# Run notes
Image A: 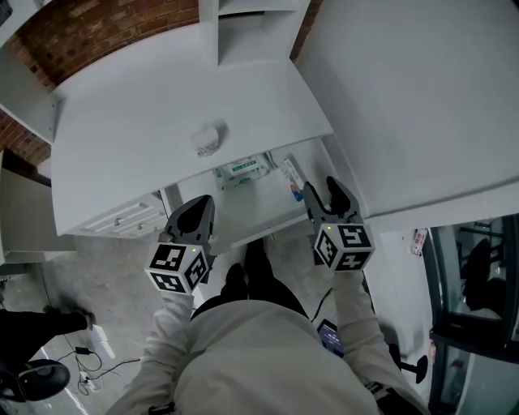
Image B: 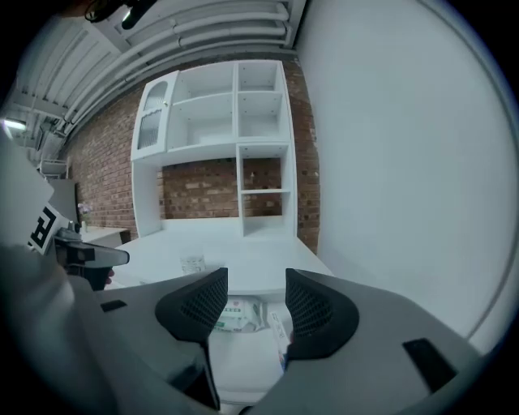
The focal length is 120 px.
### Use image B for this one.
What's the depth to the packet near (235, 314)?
Approx. 26.9 cm.

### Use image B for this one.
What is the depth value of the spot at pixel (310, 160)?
Approx. 87.8 cm.

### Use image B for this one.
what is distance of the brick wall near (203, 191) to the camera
Approx. 87.0 cm.

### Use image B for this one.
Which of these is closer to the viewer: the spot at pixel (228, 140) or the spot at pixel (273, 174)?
The spot at pixel (228, 140).

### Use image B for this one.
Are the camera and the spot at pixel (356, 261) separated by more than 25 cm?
Yes.

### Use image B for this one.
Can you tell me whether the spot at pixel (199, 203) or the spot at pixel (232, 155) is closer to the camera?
The spot at pixel (232, 155).

